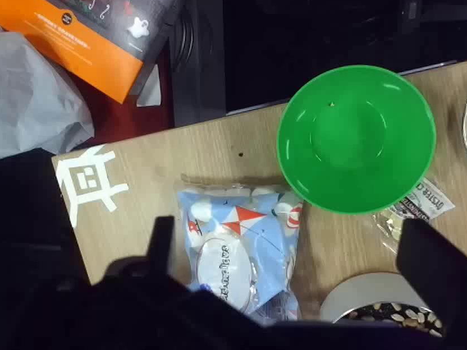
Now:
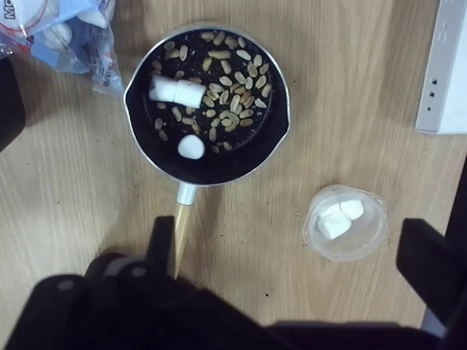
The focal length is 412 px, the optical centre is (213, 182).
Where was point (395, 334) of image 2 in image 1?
on the gripper
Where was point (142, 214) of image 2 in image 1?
out of view
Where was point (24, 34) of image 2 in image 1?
hidden
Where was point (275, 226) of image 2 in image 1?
out of view
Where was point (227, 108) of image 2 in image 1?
hidden
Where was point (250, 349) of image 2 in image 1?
on the gripper
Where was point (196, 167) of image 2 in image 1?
out of view
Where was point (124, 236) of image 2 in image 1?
out of view
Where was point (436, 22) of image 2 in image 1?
out of view
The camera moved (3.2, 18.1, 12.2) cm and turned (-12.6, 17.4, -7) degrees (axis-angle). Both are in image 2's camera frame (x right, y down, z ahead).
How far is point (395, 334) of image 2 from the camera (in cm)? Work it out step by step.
Same point in image 1: it moves with the camera, so can't triangulate
Estimated depth ≈ 9.3 cm
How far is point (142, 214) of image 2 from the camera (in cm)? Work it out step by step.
Same point in image 1: out of view, so can't triangulate
Estimated depth ≈ 55.8 cm
